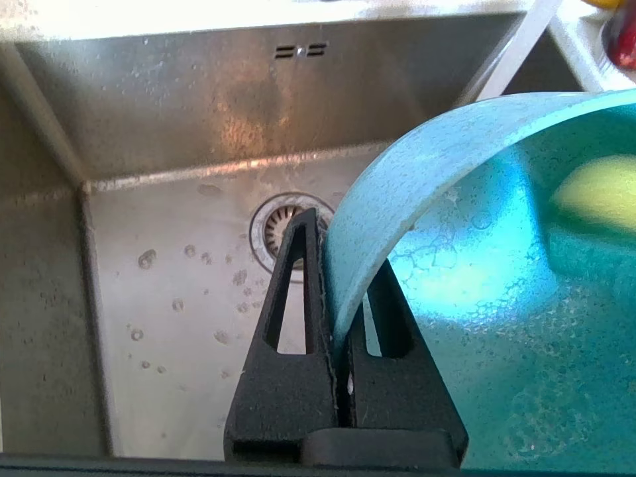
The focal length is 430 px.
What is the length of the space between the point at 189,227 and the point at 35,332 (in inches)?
9.00

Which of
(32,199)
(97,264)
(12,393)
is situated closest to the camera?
(12,393)

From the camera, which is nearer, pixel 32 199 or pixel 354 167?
pixel 32 199

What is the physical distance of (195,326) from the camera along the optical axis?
0.45m

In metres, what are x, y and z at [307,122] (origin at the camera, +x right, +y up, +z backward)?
(-0.013, 0.135, -0.505)

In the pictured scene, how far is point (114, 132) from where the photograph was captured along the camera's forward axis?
0.41 metres

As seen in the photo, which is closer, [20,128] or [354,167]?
[20,128]

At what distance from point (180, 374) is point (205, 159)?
244 millimetres

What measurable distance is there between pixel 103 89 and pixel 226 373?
0.977 ft

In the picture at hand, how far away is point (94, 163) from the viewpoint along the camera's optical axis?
1.458ft

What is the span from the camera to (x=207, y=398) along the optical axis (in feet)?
1.42

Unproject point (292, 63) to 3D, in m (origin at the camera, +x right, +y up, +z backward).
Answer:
(-0.025, 0.168, -0.413)

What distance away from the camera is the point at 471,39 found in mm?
467

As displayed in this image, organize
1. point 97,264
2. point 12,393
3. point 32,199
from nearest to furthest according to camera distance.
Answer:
point 12,393 < point 32,199 < point 97,264

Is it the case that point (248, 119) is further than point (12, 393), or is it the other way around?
point (248, 119)

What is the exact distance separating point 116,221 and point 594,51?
52.3 cm

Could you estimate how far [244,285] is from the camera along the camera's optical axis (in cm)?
47.9

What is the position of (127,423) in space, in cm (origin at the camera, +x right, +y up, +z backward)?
(-18.9, -18.3, -40.9)

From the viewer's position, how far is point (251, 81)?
1.365 feet

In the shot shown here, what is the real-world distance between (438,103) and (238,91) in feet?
0.89

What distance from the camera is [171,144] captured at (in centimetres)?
45.9

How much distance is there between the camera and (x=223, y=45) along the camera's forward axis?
0.37 m

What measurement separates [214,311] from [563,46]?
1.467 feet
